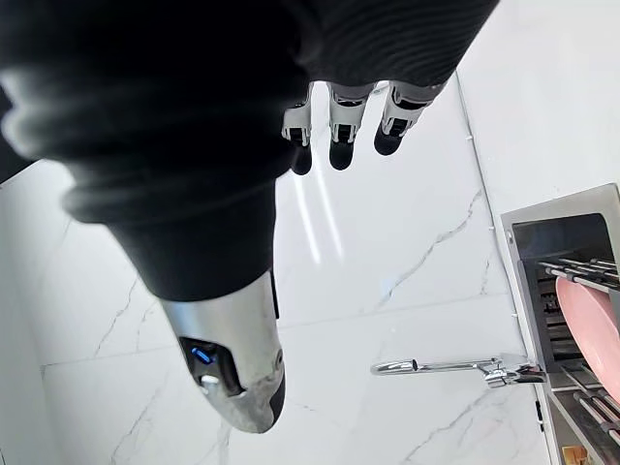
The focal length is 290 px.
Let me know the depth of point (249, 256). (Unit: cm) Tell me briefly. Approximately 6.2 cm.
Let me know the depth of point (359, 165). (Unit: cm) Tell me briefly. Approximately 76.8 cm.
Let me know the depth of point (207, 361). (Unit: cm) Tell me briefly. Approximately 7.1 cm.
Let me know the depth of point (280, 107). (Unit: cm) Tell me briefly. Approximately 6.0 cm.
